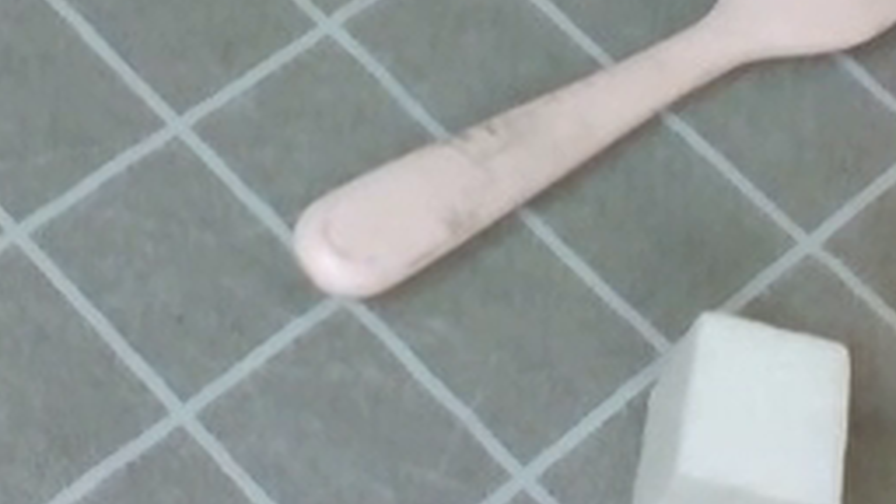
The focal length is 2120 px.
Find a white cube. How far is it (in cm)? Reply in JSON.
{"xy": [736, 491], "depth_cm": 35.0}
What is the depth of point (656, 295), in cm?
41.0
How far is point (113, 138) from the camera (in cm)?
41.6
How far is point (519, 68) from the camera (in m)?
0.435
